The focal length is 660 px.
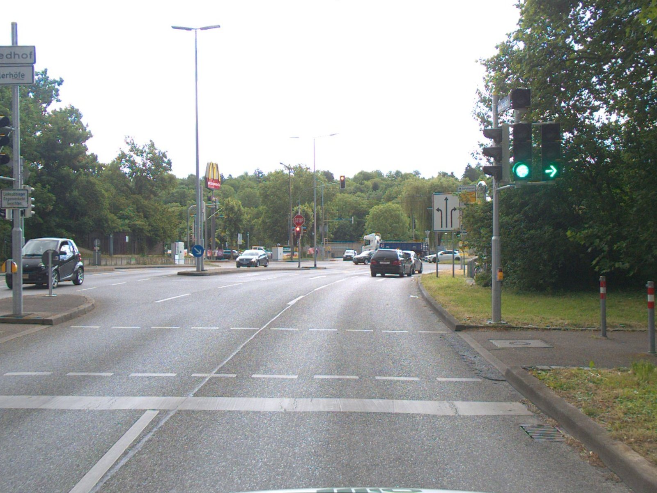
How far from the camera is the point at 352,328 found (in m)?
12.0

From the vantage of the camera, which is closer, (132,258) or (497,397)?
(497,397)

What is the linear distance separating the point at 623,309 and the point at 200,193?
73.7 ft

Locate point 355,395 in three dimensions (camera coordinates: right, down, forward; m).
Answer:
(0.28, 1.46, 6.83)

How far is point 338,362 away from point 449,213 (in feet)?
70.0

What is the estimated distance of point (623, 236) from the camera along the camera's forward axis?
19.8 m

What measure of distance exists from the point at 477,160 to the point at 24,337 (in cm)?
1496

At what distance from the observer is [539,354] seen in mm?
9058

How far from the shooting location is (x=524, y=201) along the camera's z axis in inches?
827

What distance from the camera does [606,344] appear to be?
31.9 feet

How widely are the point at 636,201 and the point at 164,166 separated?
46.1 metres

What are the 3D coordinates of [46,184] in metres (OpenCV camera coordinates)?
(-18.75, -3.91, 44.21)

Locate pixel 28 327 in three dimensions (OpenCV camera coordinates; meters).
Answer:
(-5.08, 1.31, 11.30)

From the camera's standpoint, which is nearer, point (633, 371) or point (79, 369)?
point (633, 371)

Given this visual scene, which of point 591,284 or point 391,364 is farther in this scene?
point 591,284

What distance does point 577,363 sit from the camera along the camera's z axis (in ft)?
27.4

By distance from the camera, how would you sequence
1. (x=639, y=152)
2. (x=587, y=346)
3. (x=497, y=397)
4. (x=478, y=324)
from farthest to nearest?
(x=639, y=152) → (x=478, y=324) → (x=587, y=346) → (x=497, y=397)

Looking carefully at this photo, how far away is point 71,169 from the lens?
4661 centimetres

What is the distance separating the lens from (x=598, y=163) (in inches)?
764

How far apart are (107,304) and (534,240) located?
11.9 metres

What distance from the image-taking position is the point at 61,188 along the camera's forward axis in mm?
46814

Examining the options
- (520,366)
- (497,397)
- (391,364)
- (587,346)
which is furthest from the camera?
(587,346)

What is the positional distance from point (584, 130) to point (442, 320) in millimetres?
9119
